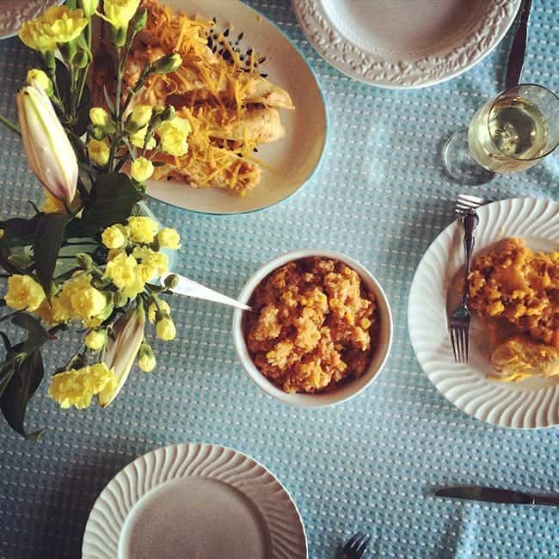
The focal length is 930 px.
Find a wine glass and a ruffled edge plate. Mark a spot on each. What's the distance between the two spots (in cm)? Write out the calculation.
Wine glass: at (505, 135), depth ≈ 106.4 cm
Ruffled edge plate: at (192, 467), depth ≈ 107.4 cm
Offset across the image ≈ 52.6 cm
Depth offset = 107.4 - 106.4 = 1.0 cm
Distance = sqrt(offset across the image^2 + depth offset^2) = sqrt(52.6^2 + 1.0^2) = 52.6 cm
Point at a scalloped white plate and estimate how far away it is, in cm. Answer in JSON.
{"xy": [193, 510], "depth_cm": 108.8}
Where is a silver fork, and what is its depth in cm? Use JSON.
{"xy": [463, 310], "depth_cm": 105.3}
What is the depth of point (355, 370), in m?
1.021
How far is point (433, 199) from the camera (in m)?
1.091
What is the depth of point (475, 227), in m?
1.051
